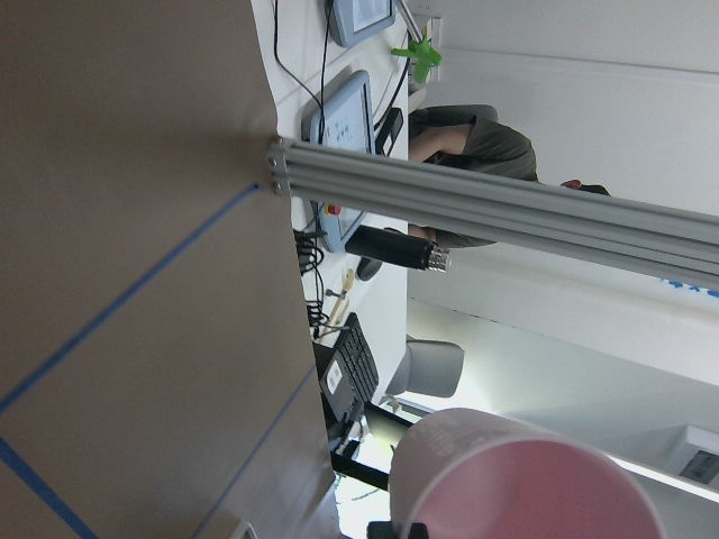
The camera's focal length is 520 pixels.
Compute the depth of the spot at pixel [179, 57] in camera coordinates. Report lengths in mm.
I'd estimate 446 mm.
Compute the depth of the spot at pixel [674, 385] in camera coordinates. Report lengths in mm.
I'd estimate 2203 mm.
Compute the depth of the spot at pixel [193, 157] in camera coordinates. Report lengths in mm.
I'd estimate 493 mm.
